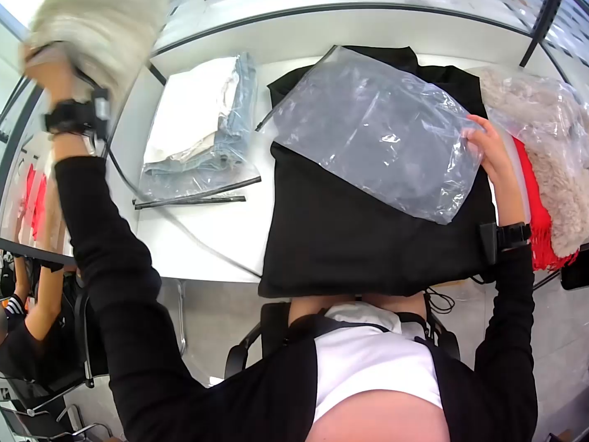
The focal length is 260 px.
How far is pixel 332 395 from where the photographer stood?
18.5 cm

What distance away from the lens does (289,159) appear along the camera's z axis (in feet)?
1.399

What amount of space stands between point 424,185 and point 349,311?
0.875ft

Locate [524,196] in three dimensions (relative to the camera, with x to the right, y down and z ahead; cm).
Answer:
(44.4, -4.4, 33.6)

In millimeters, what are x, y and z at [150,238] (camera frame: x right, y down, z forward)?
(-300, 39, 470)

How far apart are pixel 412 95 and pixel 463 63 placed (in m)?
0.220

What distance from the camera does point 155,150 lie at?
0.418 m

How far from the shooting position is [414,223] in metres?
0.372

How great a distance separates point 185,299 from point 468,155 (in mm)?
1230

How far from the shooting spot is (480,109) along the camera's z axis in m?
0.359

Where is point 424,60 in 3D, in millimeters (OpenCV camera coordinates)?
(290, -352, 425)

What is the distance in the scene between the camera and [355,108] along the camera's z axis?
0.406 metres

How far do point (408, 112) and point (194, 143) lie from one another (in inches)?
14.68

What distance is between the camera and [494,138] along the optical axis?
0.978 ft

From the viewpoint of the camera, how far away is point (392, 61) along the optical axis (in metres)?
0.420

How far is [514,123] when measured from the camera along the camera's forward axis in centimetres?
31.4
